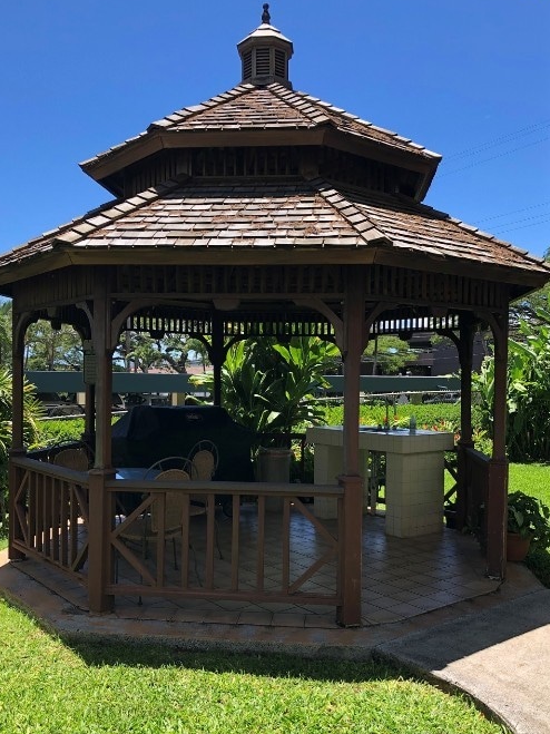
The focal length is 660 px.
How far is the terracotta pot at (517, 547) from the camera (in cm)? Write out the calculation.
Edge pixels: (518, 533), (518, 563)
True span ≈ 30.2 cm
Apparent span = 563 - 533 = 30 px
Distance from the camera = focal length × true span / apparent span = 660 × 30.2 / 30 = 664.4 cm
